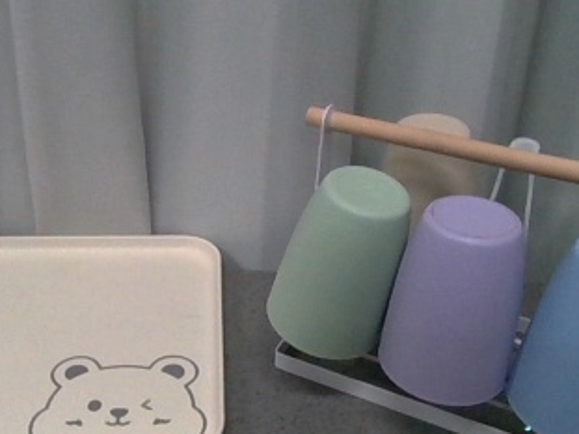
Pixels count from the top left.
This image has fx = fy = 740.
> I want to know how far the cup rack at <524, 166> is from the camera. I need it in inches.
18.4 inches.
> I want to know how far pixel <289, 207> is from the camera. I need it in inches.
25.0 inches.
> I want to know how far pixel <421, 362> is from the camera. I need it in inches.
17.0 inches.
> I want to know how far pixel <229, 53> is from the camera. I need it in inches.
22.6 inches.
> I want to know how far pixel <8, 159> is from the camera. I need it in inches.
24.4 inches.
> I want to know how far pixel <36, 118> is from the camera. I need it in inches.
22.8 inches.
